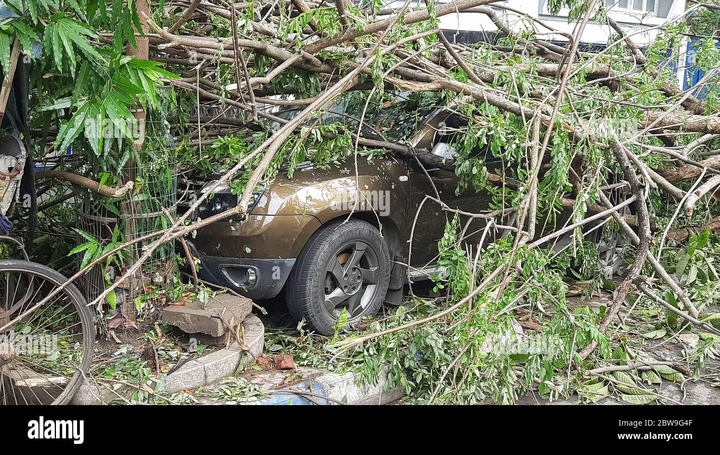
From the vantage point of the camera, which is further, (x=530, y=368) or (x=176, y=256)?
(x=176, y=256)

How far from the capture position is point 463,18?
13.3 metres

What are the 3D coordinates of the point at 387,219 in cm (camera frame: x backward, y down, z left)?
(-511, -6, -22)

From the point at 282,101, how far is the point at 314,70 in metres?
0.33

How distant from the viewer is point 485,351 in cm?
396

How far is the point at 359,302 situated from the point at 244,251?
3.41 ft

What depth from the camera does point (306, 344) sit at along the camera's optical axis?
15.3 feet

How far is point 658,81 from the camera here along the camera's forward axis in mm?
5629

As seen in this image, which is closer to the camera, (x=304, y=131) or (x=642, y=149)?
(x=304, y=131)

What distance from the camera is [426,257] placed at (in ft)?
17.8

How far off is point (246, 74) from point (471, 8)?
192 cm

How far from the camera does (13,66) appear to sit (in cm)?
328

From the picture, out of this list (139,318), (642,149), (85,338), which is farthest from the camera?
(642,149)

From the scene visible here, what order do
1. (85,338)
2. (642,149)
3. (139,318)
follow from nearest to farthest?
1. (85,338)
2. (139,318)
3. (642,149)

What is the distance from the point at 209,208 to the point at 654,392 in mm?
3268

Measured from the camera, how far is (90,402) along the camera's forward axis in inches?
145

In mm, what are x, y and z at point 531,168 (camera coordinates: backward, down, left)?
(-4348, -400, -1157)

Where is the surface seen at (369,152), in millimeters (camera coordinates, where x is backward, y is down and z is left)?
(-5035, -584, -71)

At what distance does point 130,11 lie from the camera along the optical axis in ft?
10.0

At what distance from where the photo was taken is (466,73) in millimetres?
4887

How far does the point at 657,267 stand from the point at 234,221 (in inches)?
114

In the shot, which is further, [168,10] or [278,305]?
[278,305]

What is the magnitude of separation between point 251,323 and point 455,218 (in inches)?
64.4
